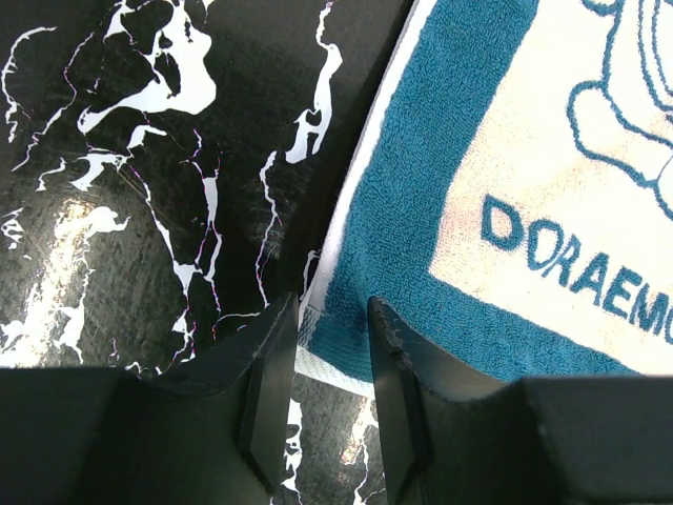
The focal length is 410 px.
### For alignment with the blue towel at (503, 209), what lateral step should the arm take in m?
right: 0.081

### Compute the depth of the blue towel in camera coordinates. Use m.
0.197

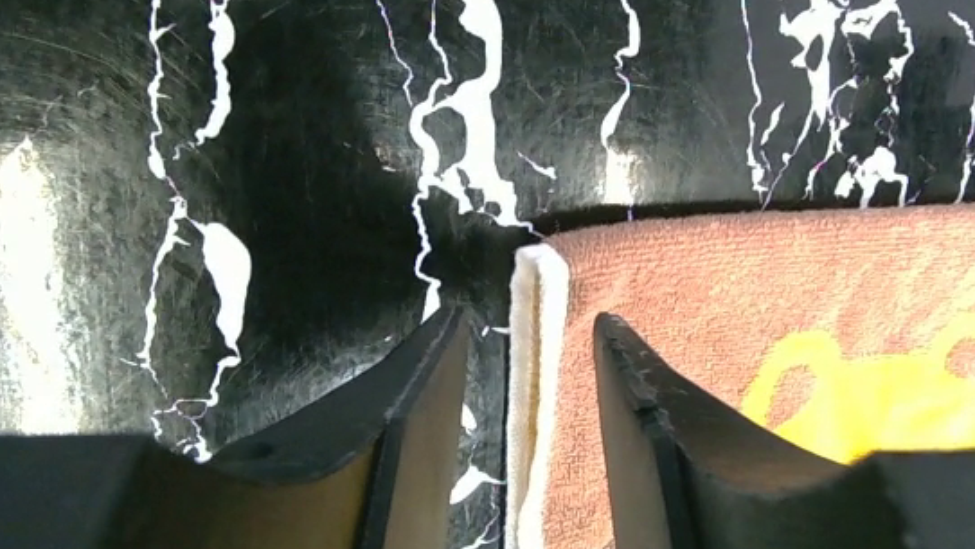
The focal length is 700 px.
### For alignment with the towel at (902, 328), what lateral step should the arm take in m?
right: 0.118

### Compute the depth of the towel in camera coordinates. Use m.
0.222

